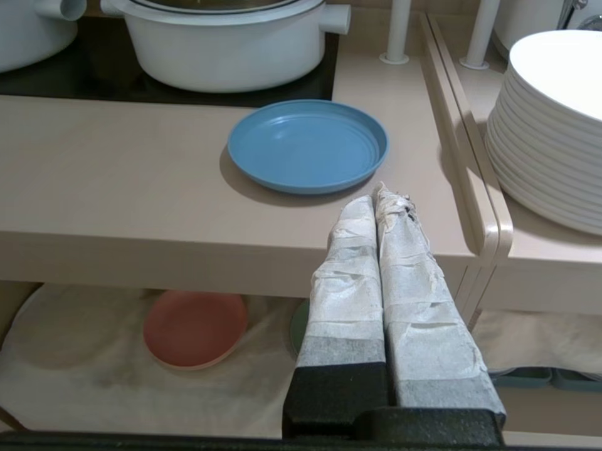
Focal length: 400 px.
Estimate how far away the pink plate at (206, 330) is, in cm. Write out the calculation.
True size: about 19.2 cm
Opposite edges: (143, 327), (244, 332)
Size in pixels = sqrt((244 - 143)^2 + (332 - 327)^2) = 101 px
Depth = focal length * true size / size in pixels = 400 * 19.2 / 101 = 76.0 cm
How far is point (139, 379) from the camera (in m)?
0.734
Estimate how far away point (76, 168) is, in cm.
46.8
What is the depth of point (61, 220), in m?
0.409
